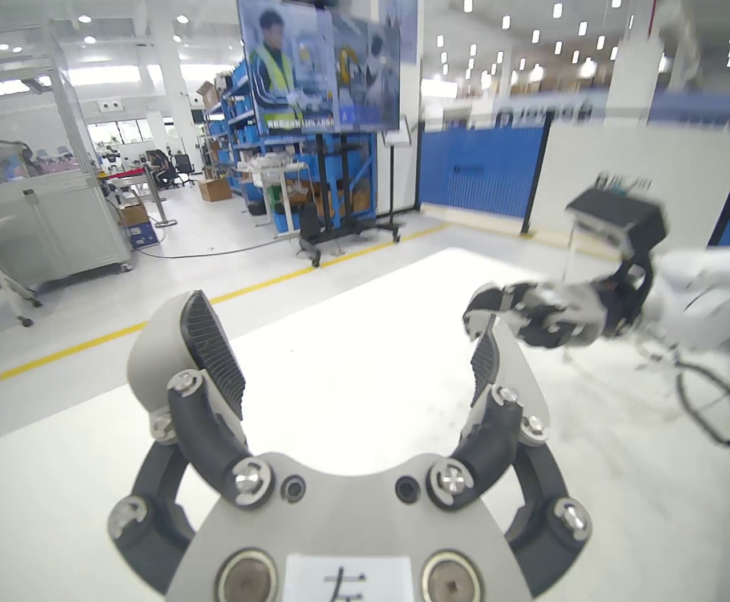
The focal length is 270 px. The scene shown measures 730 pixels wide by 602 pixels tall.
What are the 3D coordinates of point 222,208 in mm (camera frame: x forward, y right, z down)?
(4832, -2375, -1672)

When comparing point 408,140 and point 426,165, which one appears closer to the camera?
point 408,140

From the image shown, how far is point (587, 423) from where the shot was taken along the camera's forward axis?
1.016 feet

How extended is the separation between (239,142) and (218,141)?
1.519 m

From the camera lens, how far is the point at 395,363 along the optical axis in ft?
1.335

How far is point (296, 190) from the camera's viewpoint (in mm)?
3164

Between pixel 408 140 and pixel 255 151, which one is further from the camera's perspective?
pixel 255 151

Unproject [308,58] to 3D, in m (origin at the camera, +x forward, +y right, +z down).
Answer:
(1.898, -0.334, -1.771)

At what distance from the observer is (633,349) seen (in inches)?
16.28

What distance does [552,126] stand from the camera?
235.6 cm

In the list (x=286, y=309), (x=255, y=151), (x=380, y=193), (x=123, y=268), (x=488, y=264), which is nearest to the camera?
(x=488, y=264)

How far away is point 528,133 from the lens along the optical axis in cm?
253.2

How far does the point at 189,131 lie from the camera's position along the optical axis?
228.34 inches

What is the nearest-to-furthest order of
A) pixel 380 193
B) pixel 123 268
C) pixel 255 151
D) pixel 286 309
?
pixel 286 309 < pixel 123 268 < pixel 380 193 < pixel 255 151

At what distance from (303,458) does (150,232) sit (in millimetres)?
3955

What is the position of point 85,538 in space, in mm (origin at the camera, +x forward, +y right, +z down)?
(218, -248, 218)

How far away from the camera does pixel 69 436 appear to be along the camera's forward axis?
0.302 m

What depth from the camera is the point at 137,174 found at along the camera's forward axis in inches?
151.99

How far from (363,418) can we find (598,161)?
3143mm

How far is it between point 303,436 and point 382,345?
18.9 cm

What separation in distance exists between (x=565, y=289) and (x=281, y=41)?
2.418 metres

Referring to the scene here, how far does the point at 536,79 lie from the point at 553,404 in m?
7.604

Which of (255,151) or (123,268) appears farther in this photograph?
(255,151)
